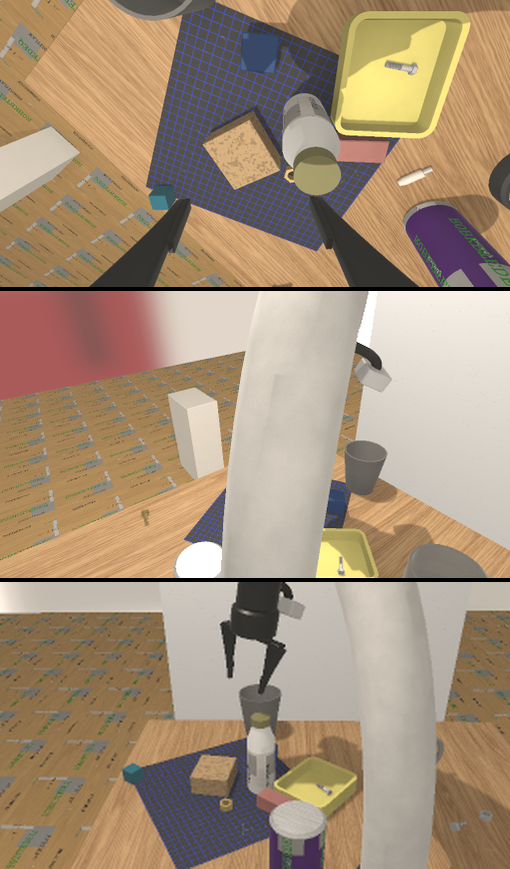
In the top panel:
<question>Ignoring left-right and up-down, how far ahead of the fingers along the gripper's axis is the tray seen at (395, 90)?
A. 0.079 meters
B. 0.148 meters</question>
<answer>B. 0.148 meters</answer>
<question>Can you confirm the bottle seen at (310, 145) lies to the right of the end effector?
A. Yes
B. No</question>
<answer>A. Yes</answer>
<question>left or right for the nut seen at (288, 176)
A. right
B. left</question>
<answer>A. right</answer>
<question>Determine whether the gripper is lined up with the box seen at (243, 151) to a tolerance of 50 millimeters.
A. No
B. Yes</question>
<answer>B. Yes</answer>
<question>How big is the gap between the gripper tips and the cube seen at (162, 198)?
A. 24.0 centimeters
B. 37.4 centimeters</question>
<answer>A. 24.0 centimeters</answer>
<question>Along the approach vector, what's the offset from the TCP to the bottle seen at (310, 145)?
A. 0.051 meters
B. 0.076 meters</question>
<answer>A. 0.051 meters</answer>
